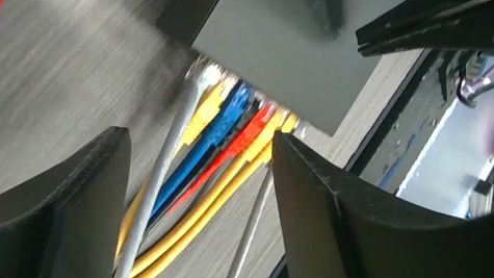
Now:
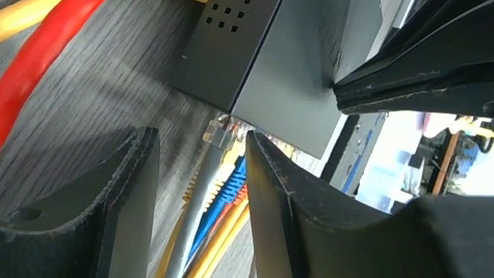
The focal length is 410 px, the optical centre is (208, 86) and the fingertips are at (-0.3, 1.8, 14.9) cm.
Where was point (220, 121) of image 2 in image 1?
[200, 63]
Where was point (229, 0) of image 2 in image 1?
out of view
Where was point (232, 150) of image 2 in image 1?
[214, 92]
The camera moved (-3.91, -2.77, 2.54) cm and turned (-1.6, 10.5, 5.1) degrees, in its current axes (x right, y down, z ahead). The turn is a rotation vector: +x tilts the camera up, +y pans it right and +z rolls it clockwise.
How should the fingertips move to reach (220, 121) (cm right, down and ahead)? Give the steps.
In image 1: (200, 63)
Lens distortion: small
Without the rotation = (200, 63) rotated by (1.6, -10.5, -5.1) degrees = (121, 55)
Disparity in x = 121 − 220 = -99 px
Pixels from centre = 121 − 208 = -87 px
Depth = (focal length × move right − pixels from centre × move ahead) / disparity = (410 × (-3.91) − (-87) × 2.54) / (-99) = (-1603.1 − (-220.98)) / (-99) = -1382.12 / (-99) = 14.0 cm
Right of the camera = (x − centre x) × depth / focal length = (220 − 208) × 14.0 / 410 = 0.4 cm
Down from the camera = (y − centre y) × depth / focal length = (121 − 86) × 14.0 / 410 = 1.2 cm
Offset = (right, down, depth) − fingertips = (0.4, 1.2, 14.0) − (-0.3, 1.8, 14.9) = (0.7, -0.6, -0.9) cm
If I closed now, would that point be between the fingertips? maybe
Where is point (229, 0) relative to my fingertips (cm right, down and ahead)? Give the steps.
In image 1: out of view, so can't triangulate
Depth ≈ 13.4 cm
Right of the camera = (x − centre x) × depth / focal length = (229 − 208) × 13.4 / 410 = 0.7 cm
Down from the camera = (y − centre y) × depth / focal length = (0 − 86) × 13.4 / 410 = -2.8 cm
Offset = (right, down, depth) − fingertips = (0.7, -2.8, 13.4) − (-0.3, 1.8, 14.9) = (1.0, -4.6, -1.5) cm
If I closed now, would that point be between the fingertips? no
